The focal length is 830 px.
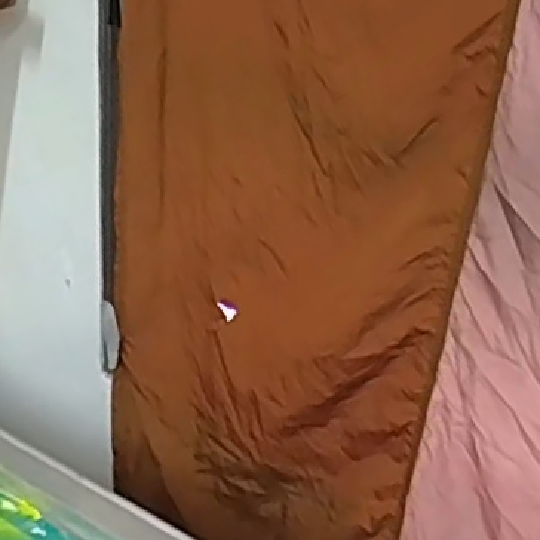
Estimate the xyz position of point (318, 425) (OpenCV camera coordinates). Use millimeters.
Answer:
(48, 155, 839)

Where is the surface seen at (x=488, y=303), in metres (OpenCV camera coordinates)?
(0.171, 0.026, 0.651)

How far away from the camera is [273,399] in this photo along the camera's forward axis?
0.842 metres

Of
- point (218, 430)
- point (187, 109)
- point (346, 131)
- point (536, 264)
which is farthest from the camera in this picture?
point (218, 430)

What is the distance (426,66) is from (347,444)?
0.389 metres

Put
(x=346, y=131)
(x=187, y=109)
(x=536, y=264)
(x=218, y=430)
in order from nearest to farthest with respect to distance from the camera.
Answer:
1. (x=536, y=264)
2. (x=346, y=131)
3. (x=187, y=109)
4. (x=218, y=430)

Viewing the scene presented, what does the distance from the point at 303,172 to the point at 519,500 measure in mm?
332

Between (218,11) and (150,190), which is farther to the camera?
(150,190)

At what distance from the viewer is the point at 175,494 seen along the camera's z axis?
1019 millimetres

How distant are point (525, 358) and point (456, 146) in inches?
6.74

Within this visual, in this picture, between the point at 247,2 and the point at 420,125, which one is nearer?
the point at 420,125

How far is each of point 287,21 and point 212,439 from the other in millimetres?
487

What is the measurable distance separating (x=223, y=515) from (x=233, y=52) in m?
0.546

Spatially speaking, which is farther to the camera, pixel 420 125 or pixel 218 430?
pixel 218 430

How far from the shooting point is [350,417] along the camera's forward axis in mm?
807

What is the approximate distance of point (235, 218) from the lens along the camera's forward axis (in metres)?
0.832

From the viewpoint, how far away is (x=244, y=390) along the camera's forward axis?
2.865ft

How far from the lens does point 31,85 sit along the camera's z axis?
3.067ft

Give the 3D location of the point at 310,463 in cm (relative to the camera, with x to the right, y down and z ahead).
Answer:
(4.3, 20.4, 88.3)

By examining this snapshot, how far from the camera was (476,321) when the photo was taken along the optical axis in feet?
2.172

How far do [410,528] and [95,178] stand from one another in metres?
0.498

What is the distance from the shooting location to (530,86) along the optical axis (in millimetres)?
576

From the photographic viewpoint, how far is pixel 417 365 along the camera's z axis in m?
0.728
